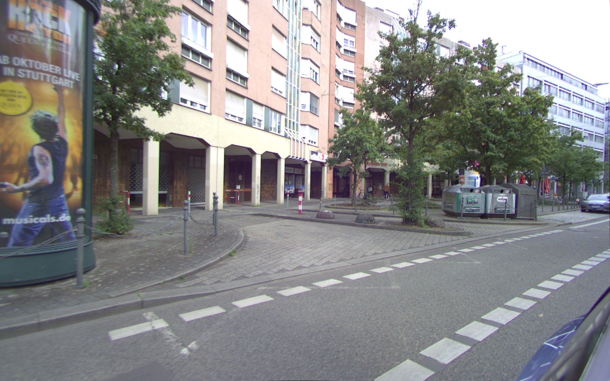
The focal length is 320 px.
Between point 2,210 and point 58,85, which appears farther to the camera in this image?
point 58,85

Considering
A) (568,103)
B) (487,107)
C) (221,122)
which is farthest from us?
(568,103)

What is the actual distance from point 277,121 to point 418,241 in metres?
14.9

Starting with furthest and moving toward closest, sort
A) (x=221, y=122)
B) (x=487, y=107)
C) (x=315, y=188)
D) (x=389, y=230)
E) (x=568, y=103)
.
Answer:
(x=568, y=103) → (x=315, y=188) → (x=487, y=107) → (x=221, y=122) → (x=389, y=230)

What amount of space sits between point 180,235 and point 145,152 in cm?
596

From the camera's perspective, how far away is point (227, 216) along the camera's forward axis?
13434 mm

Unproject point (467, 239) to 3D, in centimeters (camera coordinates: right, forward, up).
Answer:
(512, 970, -157)

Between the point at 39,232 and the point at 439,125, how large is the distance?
18656 mm

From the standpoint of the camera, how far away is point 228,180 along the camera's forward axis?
20.9 metres

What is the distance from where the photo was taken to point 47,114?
4.42m

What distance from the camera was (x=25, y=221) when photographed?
428cm

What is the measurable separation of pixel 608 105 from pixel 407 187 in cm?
8866

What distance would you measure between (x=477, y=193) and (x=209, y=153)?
43.9ft

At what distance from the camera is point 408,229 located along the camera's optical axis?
11239mm

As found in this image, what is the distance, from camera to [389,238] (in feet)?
30.9

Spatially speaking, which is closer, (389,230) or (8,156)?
(8,156)

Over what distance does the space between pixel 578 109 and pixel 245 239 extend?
79.3 metres

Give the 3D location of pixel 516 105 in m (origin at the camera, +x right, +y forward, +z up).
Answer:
(11.76, 17.21, 4.30)

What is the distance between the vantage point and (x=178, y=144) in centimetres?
1655

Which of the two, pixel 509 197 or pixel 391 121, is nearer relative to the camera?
pixel 391 121

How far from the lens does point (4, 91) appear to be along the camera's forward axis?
13.7 ft

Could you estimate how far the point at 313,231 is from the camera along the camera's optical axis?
10229 millimetres

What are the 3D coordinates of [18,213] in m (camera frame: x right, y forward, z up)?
(-3.78, 4.23, -0.34)
